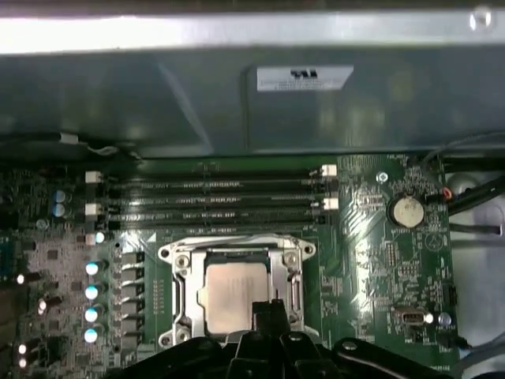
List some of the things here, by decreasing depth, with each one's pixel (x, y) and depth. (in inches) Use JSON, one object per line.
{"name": "black cable", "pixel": [457, 227], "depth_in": 8.7}
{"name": "black cable", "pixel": [475, 197], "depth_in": 8.6}
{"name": "black cable", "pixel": [424, 165], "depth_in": 8.1}
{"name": "green motherboard", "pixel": [380, 273], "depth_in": 8.1}
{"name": "cylindrical capacitor", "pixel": [59, 196], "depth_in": 7.9}
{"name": "cylindrical capacitor", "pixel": [59, 210], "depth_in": 7.8}
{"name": "metal CPU socket bracket", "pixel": [210, 274], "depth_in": 7.7}
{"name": "cylindrical capacitor", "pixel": [93, 268], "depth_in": 7.7}
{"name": "cylindrical capacitor", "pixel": [92, 291], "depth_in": 7.6}
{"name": "cylindrical capacitor", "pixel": [95, 312], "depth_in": 7.6}
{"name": "cylindrical capacitor", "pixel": [91, 335], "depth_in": 7.5}
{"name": "cylindrical capacitor", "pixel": [22, 279], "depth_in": 7.5}
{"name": "cylindrical capacitor", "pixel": [44, 304], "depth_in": 7.5}
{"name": "cylindrical capacitor", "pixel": [28, 347], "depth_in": 7.4}
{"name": "cylindrical capacitor", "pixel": [27, 360], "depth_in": 7.4}
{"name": "black cable", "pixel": [473, 358], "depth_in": 6.9}

